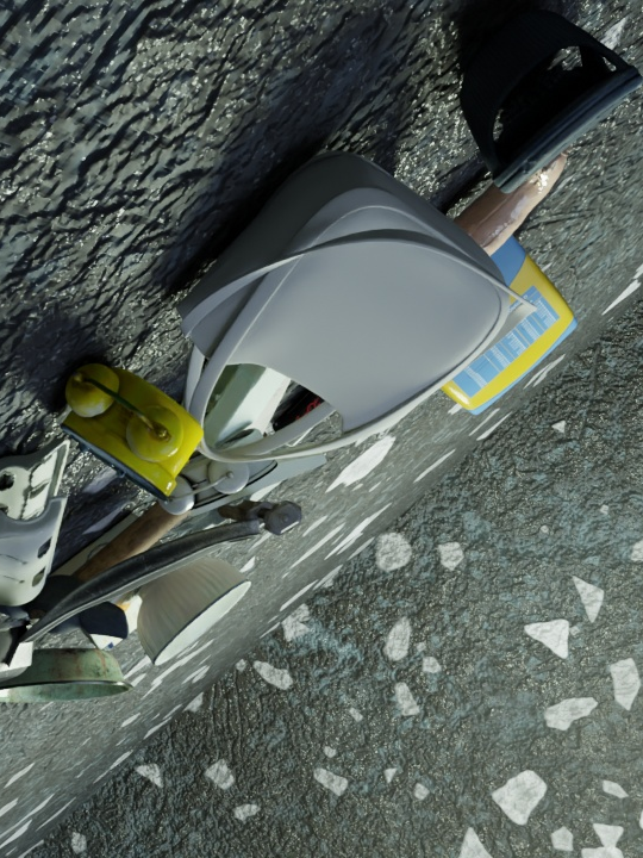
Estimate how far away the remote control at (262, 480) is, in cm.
104.6
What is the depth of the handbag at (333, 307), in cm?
70.6
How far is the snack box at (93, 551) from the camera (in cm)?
109.0
